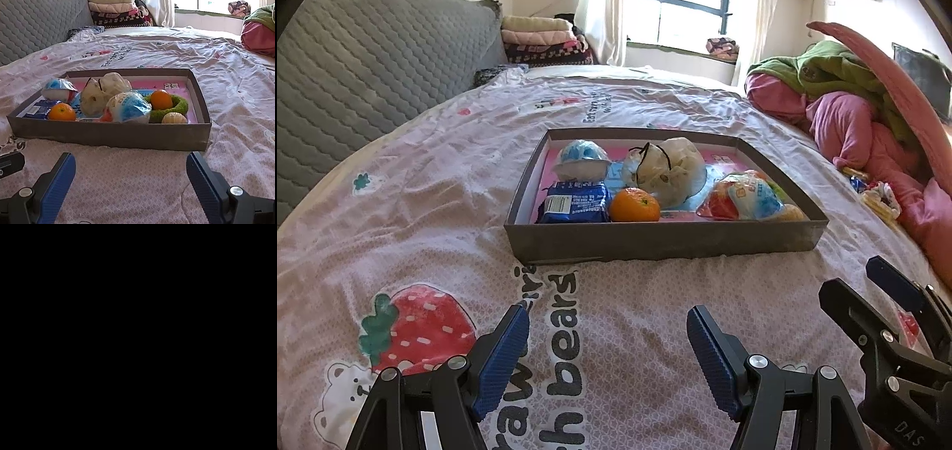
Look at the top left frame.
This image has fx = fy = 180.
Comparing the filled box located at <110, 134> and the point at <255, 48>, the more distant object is the point at <255, 48>.
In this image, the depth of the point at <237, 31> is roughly eight feet.
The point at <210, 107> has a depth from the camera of one foot.
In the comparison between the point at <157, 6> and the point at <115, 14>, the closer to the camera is the point at <115, 14>.
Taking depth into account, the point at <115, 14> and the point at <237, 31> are seven feet apart.
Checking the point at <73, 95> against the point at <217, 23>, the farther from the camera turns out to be the point at <217, 23>.
